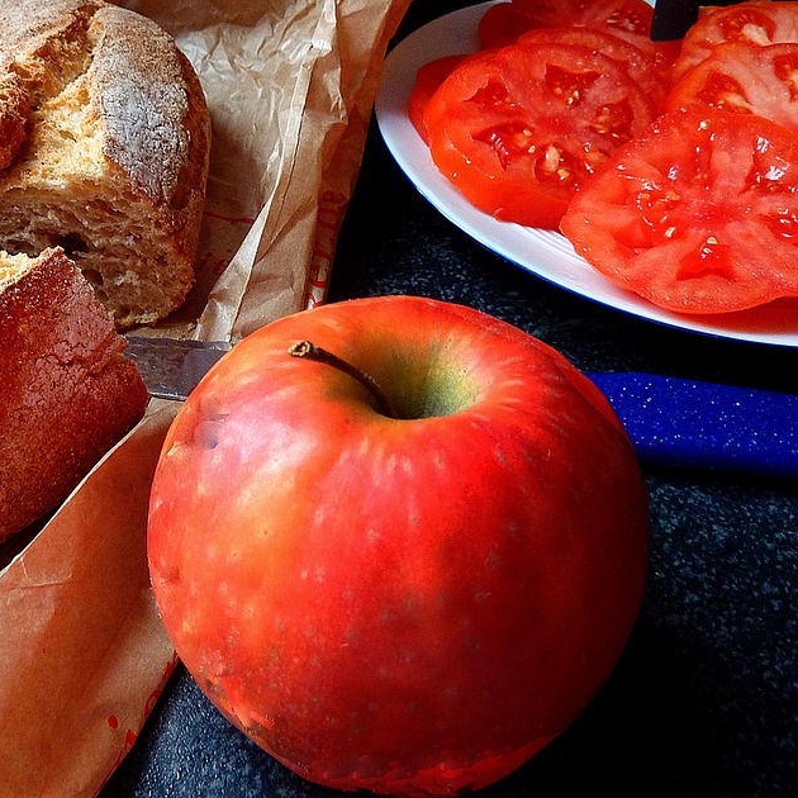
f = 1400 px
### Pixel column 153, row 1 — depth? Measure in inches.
Approximately 18.2 inches.

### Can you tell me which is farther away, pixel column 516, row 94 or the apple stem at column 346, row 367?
Pixel column 516, row 94.

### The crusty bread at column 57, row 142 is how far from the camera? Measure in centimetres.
Approximately 38.6 centimetres.

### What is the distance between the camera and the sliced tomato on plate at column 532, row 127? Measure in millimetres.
Approximately 391 millimetres.

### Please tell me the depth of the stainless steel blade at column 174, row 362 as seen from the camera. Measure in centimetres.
Approximately 36.1 centimetres.

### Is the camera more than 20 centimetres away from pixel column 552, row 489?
Yes.

